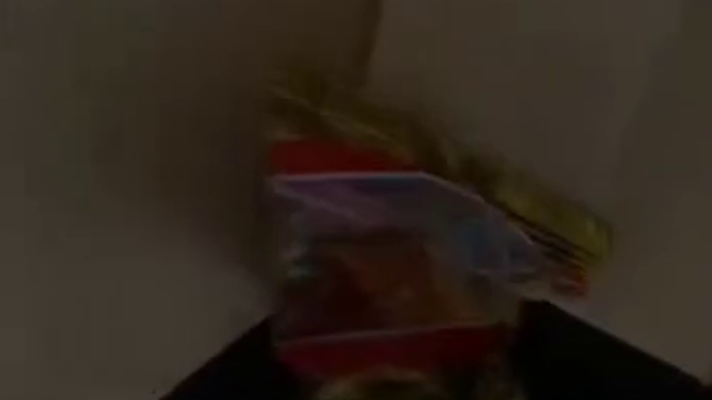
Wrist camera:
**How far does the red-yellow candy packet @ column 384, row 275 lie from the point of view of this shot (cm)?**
8.8 cm

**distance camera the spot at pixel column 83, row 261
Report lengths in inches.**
4.5 in

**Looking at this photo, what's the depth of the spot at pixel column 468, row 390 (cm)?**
8.9 cm

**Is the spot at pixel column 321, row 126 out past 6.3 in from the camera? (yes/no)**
No

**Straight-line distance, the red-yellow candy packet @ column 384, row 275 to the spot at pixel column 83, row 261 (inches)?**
2.2 in

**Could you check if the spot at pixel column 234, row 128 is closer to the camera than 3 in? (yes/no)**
No

